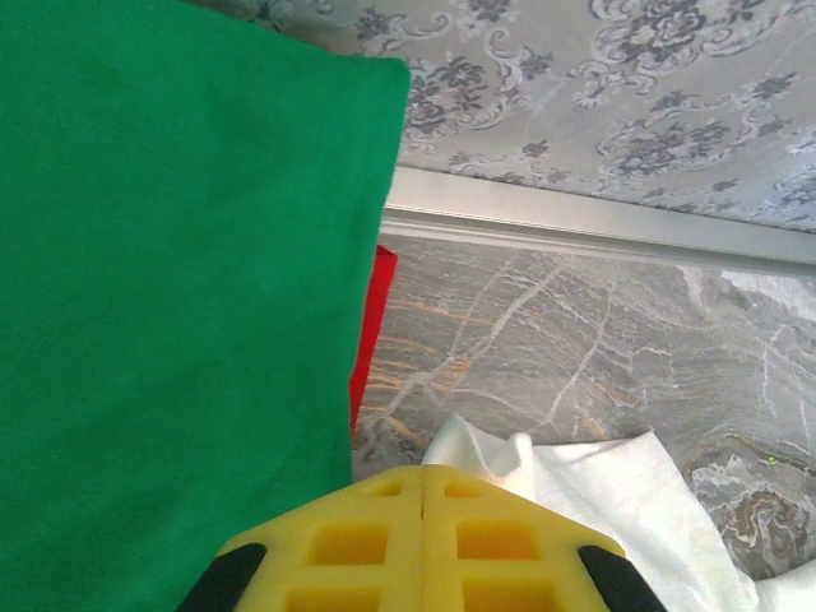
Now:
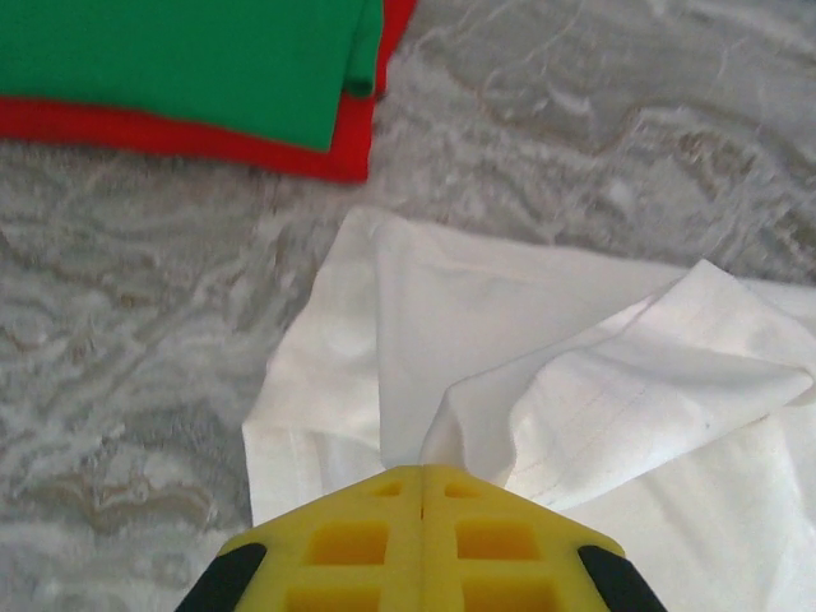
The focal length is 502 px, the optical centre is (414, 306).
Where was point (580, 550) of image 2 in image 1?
on the gripper
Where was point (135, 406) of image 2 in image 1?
out of view
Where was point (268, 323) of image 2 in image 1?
out of view
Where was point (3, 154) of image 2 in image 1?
out of view
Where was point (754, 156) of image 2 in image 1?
[806, 518]
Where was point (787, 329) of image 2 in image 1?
out of view
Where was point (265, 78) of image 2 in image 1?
out of view
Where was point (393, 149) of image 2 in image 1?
out of view
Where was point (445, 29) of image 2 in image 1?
[433, 370]
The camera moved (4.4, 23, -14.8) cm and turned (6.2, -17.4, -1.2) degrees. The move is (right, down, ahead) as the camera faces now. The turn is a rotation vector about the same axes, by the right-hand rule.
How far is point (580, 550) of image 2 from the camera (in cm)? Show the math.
Match in image 1: it moves with the camera, so can't triangulate
Estimated depth ≈ 6.2 cm
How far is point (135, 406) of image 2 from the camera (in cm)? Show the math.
Match in image 1: out of view, so can't triangulate
Estimated depth ≈ 24.4 cm
